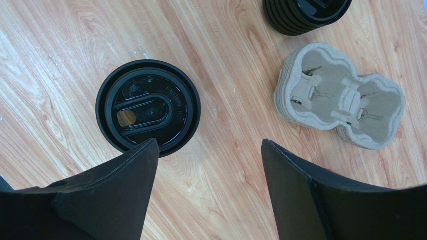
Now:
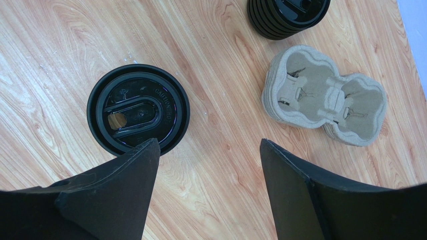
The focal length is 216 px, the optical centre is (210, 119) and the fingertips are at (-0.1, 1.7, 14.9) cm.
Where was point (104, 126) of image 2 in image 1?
[113, 123]
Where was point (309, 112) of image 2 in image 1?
[322, 113]
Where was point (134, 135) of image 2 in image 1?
[143, 133]
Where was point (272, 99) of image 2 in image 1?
[285, 98]
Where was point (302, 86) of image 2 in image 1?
[316, 85]
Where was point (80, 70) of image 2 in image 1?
[89, 62]
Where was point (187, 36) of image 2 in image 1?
[199, 29]
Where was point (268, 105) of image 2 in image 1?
[280, 105]
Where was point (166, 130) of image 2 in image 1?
[176, 129]
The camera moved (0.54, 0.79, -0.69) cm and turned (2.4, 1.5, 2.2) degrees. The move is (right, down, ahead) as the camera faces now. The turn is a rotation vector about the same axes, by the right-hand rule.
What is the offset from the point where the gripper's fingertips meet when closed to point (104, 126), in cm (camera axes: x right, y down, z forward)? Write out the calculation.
In image 1: (113, 123)
Lens distortion: small
With the camera's turn undone = (113, 123) rotated by (-2.4, -1.5, -2.2) degrees = (106, 136)
Parallax in y = 136 - 126 = 10 px
Pixels from centre = 136 - 119 = 17 px
Depth = (focal length × move down - pixels from centre × move ahead) / parallax = (216 × 0.79 - 17 × (-0.69)) / 10 = (170.64 - (-11.73)) / 10 = 182.37 / 10 = 18.2 cm
Right of the camera = (x - centre x) × depth / focal length = (104 - 210) × 18.2 / 216 = -8.9 cm
Down from the camera = (y - centre y) × depth / focal length = (126 - 119) × 18.2 / 216 = 0.6 cm
From the fingertips = (right, down, depth) - fingertips = (-8.9, 0.6, 18.2) - (-0.1, 1.7, 14.9) = (-8.8, -1.1, 3.3) cm
Is that point where the fingertips would close? no
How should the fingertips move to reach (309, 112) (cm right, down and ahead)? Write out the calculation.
In image 1: (322, 113)
Lens distortion: small
With the camera's turn undone = (322, 113) rotated by (-2.4, -1.5, -2.2) degrees = (315, 118)
Parallax in x = 315 - 309 = 6 px, too small to triangulate
Estimated depth ≈ 31.7 cm
Right of the camera = (x - centre x) × depth / focal length = (309 - 210) × 31.7 / 216 = 14.5 cm
Down from the camera = (y - centre y) × depth / focal length = (112 - 119) × 31.7 / 216 = -1.0 cm
From the fingertips = (right, down, depth) - fingertips = (14.5, -1.0, 31.7) - (-0.1, 1.7, 14.9) = (14.6, -2.7, 16.8) cm
Is that point where the fingertips would close? no
